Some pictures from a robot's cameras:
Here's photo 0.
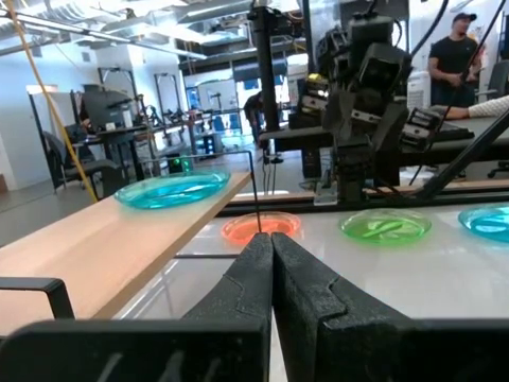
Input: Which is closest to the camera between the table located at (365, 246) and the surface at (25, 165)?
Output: The table located at (365, 246)
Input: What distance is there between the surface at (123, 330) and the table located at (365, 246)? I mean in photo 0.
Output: Around 22.8 inches
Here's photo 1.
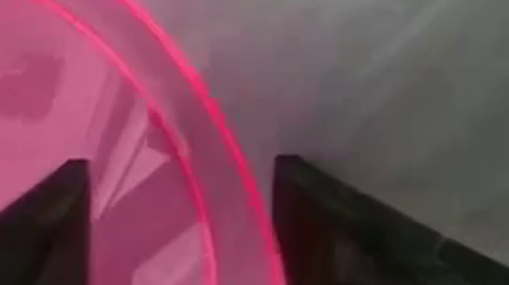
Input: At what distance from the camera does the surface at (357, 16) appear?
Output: Around 4.1 inches
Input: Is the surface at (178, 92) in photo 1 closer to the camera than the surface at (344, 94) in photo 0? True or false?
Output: True
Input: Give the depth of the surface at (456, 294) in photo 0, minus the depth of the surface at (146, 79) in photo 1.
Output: 11.9 inches
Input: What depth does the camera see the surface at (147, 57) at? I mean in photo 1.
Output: Around 4.5 inches
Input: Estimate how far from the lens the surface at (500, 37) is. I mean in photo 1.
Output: Around 4.0 inches
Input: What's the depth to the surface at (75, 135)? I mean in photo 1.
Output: Around 4.9 inches
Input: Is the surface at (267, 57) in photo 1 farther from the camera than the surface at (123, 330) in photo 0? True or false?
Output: True
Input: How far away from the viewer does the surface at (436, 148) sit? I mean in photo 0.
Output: Around 38.4 inches
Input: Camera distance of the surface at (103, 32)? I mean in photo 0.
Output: Around 183.5 inches
